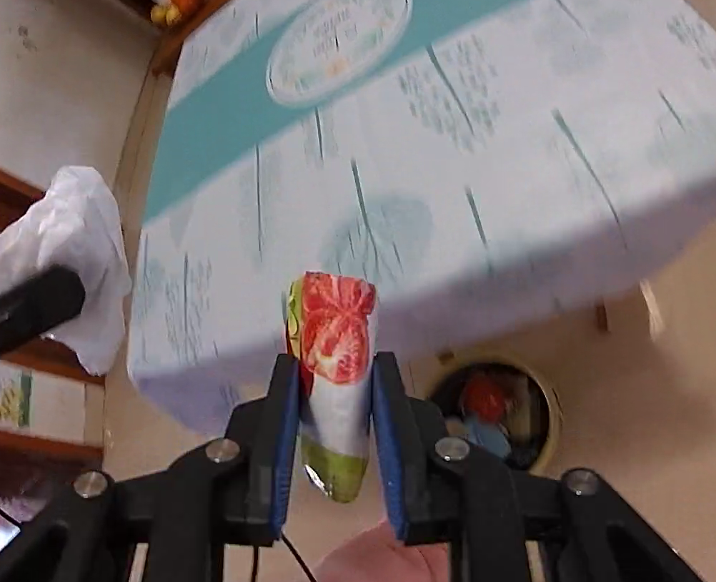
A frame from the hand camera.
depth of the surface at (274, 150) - 42 centimeters.
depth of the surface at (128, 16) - 256 centimeters.
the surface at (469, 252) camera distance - 27 centimeters.
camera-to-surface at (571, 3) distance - 27 centimeters.
